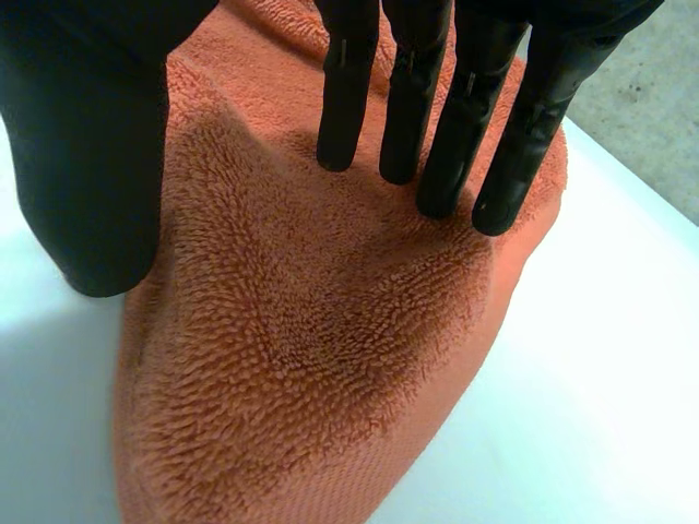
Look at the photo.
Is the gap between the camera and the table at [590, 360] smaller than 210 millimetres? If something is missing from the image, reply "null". No.
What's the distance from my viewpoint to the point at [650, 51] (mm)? Depth: 541 millimetres.
